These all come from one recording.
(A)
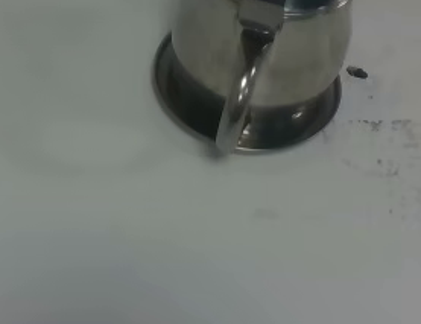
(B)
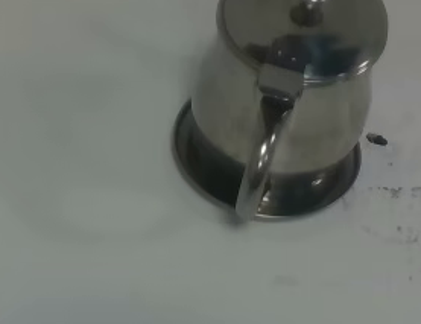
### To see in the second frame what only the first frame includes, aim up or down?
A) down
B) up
A

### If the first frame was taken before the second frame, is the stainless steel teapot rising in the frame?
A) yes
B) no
B

